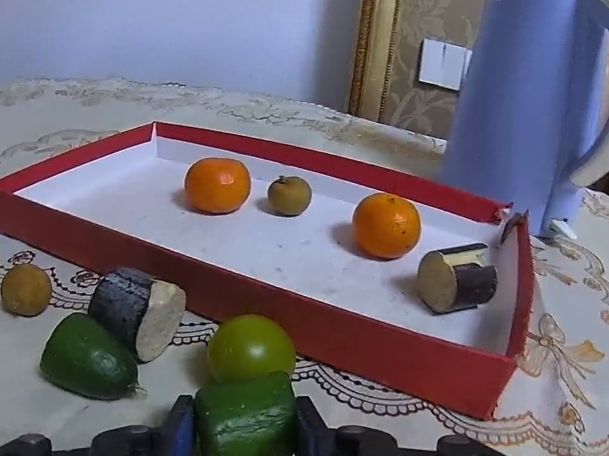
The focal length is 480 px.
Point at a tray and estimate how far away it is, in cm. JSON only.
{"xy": [106, 204], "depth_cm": 33.6}
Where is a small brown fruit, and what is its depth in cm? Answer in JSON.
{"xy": [289, 196], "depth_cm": 32.0}
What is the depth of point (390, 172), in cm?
34.3
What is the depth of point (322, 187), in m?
0.366
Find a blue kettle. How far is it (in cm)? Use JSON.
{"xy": [526, 144], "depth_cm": 33.7}
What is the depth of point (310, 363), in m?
0.213
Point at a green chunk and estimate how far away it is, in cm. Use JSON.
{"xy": [247, 430], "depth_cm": 12.9}
